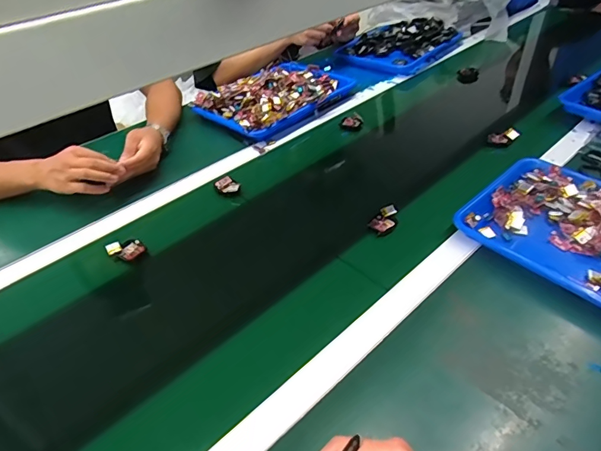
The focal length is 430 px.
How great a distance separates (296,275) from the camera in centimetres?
150.4

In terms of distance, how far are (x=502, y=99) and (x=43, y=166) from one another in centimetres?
171.1

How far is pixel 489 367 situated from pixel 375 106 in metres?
2.21

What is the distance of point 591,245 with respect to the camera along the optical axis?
591 mm

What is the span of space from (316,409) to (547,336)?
0.940 ft

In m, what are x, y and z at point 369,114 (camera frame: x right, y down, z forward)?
(0.416, -0.663, 2.575)

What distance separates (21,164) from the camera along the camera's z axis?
2.450 ft

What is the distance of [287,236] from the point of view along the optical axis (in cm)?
152.0

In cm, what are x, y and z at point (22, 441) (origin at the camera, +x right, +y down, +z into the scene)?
(-47.7, 37.0, 73.7)

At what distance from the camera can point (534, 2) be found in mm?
1436

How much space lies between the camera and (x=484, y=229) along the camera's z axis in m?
0.64

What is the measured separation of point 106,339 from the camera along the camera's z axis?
3.546ft

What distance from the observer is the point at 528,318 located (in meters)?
0.53

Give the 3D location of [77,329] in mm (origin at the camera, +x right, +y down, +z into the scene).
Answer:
(-537, 249, 1036)

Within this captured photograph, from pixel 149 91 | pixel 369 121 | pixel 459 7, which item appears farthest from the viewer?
pixel 369 121

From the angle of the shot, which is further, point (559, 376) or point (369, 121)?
point (369, 121)

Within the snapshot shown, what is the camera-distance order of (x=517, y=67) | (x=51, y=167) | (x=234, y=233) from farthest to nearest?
(x=517, y=67) → (x=234, y=233) → (x=51, y=167)

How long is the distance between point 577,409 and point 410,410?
172 millimetres

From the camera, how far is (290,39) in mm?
1061

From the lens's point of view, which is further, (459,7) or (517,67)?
(517,67)

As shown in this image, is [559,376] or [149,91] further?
[149,91]

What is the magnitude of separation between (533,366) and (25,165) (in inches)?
32.47

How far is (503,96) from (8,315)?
5.994ft
